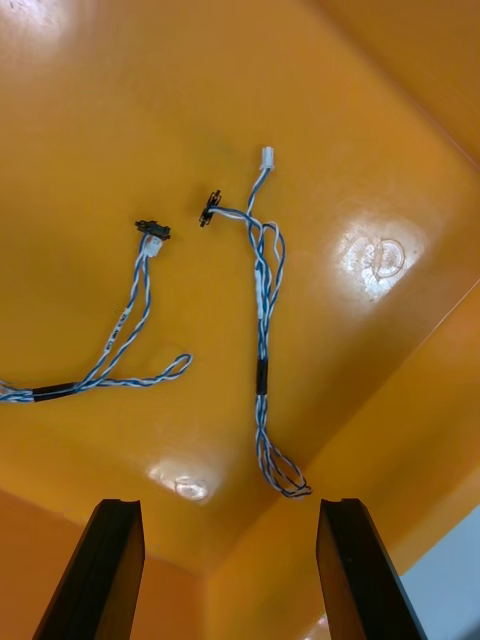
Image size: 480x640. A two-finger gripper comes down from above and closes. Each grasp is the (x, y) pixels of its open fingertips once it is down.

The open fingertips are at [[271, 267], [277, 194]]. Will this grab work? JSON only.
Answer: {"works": false, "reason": "slips"}

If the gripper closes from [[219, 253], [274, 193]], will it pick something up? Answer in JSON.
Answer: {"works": true}

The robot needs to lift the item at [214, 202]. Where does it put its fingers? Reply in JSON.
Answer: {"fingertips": [[226, 250], [265, 192]]}

